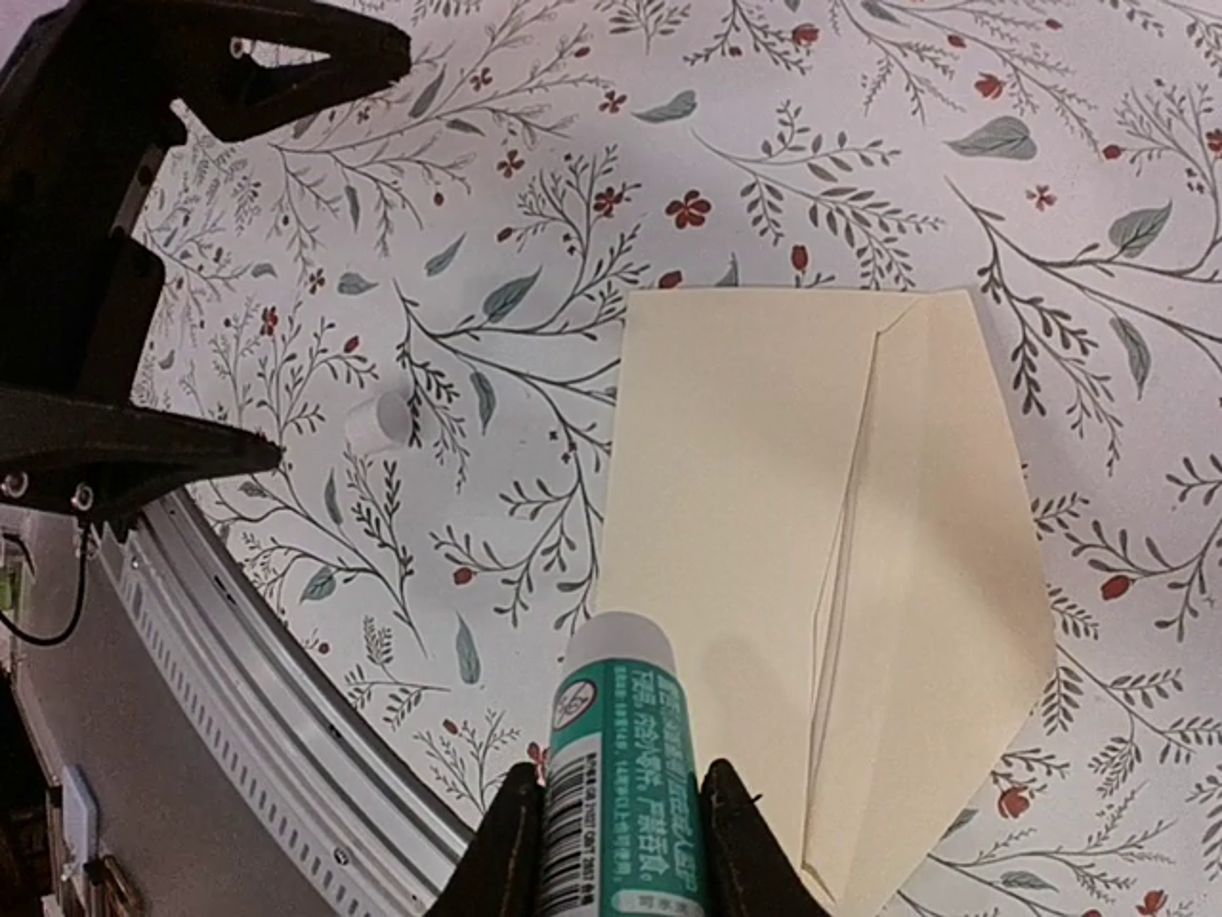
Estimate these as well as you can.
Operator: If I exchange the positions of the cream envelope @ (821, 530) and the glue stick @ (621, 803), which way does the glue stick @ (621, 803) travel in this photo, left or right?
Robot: Right
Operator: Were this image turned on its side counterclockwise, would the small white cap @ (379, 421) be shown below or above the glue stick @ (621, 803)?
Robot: Below
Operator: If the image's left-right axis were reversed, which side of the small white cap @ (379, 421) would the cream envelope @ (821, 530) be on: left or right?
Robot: Left
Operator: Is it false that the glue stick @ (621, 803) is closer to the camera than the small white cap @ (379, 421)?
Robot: No
